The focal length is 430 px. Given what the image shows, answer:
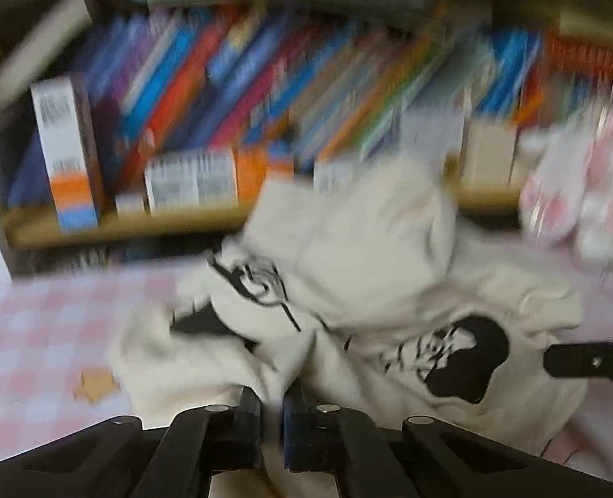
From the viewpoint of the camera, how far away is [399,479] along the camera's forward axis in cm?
6.8

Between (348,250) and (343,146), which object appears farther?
(343,146)

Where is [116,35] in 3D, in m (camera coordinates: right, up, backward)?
(-0.189, 0.225, -0.370)

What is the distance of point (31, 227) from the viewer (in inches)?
15.21

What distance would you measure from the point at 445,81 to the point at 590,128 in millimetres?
173

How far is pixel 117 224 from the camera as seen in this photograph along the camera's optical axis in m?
0.392

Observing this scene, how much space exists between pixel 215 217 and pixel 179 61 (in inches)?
6.57

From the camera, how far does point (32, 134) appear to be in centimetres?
39.9

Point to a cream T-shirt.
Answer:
(390, 302)

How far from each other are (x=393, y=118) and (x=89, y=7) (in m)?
0.336

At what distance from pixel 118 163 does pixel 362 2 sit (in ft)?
0.976

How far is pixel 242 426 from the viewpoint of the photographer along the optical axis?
0.324 feet

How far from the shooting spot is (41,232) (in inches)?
14.89

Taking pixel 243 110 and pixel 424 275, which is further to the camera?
pixel 243 110

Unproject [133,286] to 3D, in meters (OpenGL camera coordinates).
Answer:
(-0.151, -0.032, -0.354)

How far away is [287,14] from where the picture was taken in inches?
15.25

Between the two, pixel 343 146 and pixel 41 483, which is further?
pixel 343 146

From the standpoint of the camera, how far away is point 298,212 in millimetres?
326
